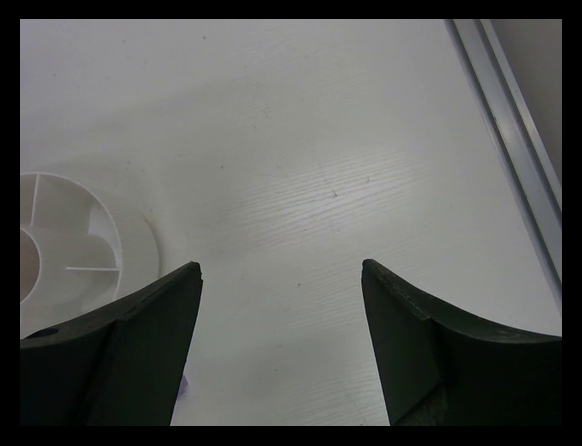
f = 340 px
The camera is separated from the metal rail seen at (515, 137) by 36.0 cm.
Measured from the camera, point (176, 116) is 36.6 cm away.
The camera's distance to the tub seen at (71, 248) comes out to 26.2 cm.
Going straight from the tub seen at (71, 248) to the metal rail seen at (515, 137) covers 44.3 cm.
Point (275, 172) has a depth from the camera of 35.5 cm.
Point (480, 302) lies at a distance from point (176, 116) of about 37.4 cm.
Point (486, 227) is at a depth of 34.3 cm.
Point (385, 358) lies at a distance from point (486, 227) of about 28.9 cm.
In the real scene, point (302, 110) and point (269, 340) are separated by 24.3 cm, point to point.
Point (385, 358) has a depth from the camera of 11.2 cm.
